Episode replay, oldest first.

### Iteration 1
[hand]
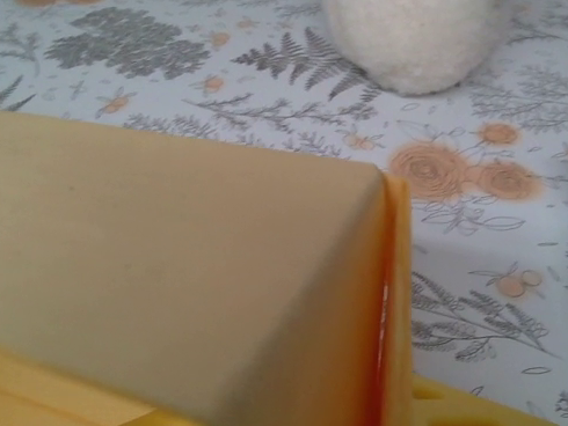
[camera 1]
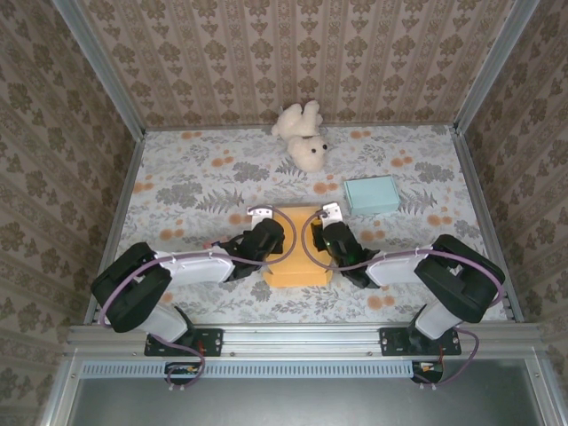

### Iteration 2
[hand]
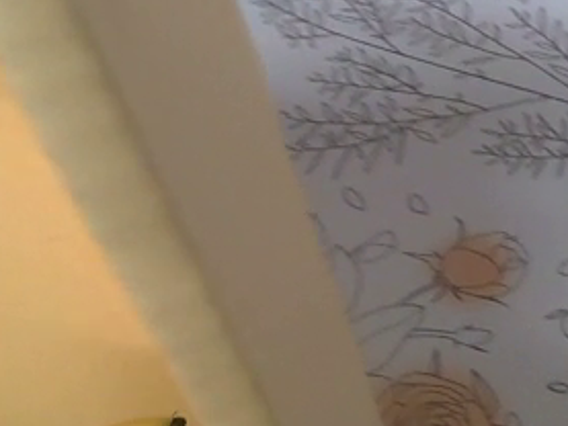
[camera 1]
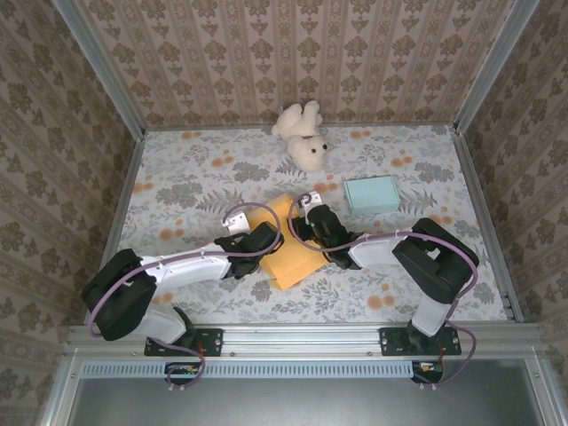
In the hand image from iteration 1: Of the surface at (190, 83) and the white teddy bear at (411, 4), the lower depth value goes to the white teddy bear at (411, 4).

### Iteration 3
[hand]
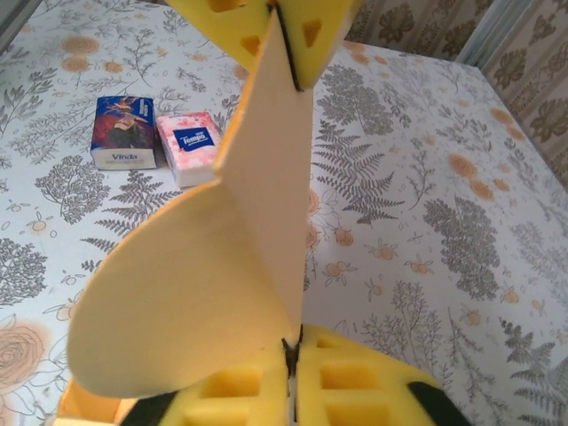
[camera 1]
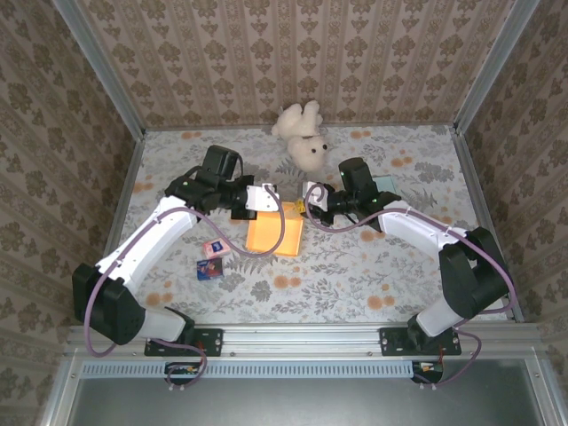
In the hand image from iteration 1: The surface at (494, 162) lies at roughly 0.244 metres from the camera.
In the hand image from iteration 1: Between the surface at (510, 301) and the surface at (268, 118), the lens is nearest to the surface at (510, 301).
